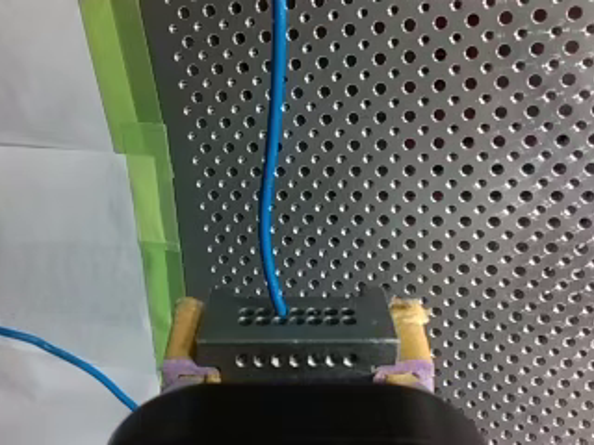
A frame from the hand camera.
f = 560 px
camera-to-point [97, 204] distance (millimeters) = 501
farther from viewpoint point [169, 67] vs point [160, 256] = point [160, 256]
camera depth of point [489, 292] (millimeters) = 439
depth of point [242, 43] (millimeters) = 410
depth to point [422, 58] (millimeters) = 381
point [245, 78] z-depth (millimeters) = 417
